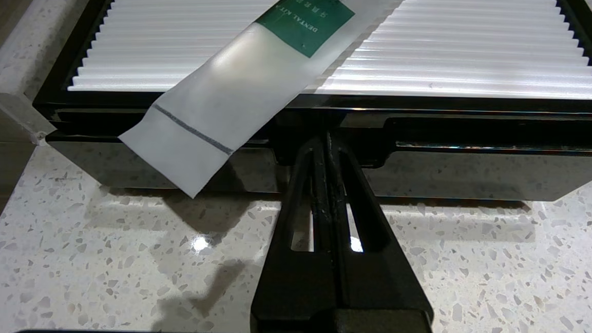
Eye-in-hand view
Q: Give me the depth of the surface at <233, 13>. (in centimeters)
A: It's roughly 13.5 cm from the lens.
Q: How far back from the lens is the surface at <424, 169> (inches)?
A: It's roughly 5.2 in from the lens.
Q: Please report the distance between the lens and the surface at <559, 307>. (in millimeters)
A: It's about 144 mm away.
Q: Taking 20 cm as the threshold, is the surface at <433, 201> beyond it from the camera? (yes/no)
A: no
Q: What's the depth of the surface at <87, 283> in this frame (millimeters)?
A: Its depth is about 151 mm.
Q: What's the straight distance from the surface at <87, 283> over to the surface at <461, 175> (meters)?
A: Best guess: 0.171 m.
